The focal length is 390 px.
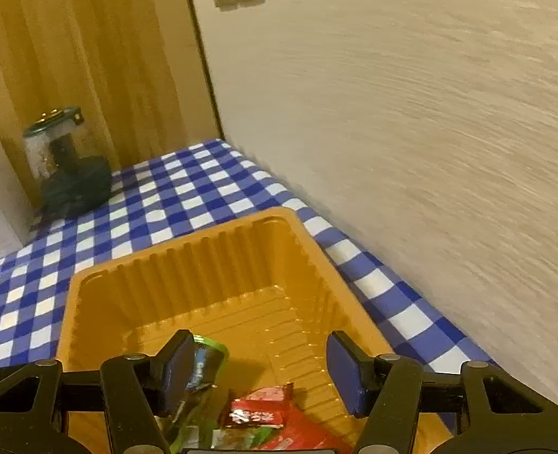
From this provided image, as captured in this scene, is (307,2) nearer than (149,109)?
Yes

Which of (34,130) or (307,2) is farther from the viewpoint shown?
(34,130)

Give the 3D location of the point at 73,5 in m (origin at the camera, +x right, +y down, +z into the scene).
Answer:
(-0.337, -0.376, 0.535)

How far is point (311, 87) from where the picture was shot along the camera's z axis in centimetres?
38.2

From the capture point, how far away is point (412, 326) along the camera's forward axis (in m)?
0.30

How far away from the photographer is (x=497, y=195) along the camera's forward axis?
217 millimetres

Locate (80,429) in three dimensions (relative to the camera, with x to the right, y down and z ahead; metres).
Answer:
(-0.126, 0.128, 0.209)

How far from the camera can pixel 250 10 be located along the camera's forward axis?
0.43 meters

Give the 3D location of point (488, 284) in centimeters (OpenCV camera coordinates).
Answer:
(14.4, 3.8, 24.7)

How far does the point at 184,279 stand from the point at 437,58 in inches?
10.78

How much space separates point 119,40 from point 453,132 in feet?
1.94

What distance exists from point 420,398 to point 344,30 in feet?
0.96

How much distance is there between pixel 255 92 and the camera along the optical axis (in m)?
0.53

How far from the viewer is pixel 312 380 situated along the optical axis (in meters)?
0.28

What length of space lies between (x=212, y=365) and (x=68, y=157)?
44.2 centimetres

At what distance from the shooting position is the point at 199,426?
0.23 m

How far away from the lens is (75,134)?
537 mm

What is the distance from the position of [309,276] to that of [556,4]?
9.67 inches

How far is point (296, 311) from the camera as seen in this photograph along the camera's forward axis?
340 mm

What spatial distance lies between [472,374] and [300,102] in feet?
1.24

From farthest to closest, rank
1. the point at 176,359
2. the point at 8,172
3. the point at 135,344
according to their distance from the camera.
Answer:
the point at 8,172
the point at 135,344
the point at 176,359

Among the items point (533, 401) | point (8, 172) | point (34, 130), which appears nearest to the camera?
point (533, 401)

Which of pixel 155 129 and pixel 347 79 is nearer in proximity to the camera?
pixel 347 79
